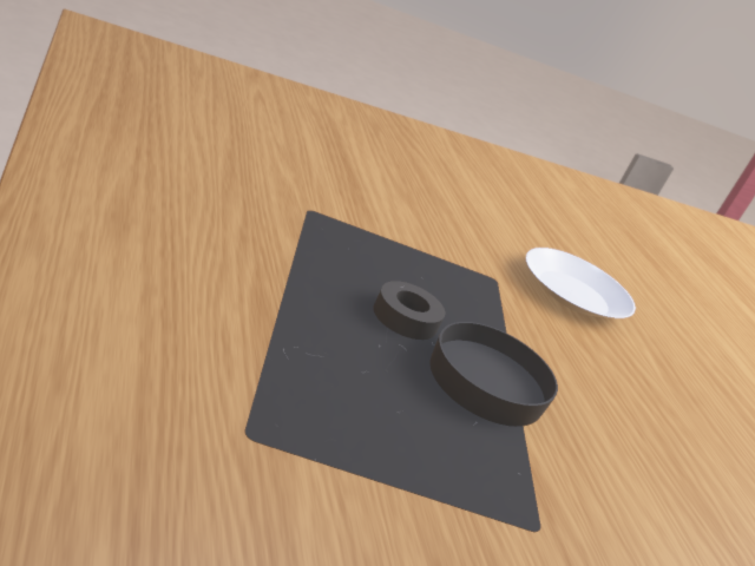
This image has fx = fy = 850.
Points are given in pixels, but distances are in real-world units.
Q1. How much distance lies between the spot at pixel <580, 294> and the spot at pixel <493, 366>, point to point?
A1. 25.9 centimeters

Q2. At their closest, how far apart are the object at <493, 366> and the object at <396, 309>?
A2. 1.1 centimeters

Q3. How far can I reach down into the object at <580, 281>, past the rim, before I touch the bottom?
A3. 1.6 centimeters

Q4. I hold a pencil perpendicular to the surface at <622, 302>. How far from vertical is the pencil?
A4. 35°

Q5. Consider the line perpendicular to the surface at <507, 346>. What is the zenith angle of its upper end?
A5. 86°

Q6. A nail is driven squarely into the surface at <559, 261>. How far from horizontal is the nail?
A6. 56°

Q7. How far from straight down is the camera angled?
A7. 63°

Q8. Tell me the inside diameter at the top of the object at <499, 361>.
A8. 10.4 centimeters

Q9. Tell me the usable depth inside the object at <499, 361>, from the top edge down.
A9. 1.8 centimeters

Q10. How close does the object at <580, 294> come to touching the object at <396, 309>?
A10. 17.5 centimeters

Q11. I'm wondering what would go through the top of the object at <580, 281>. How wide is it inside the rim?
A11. 12.9 centimeters

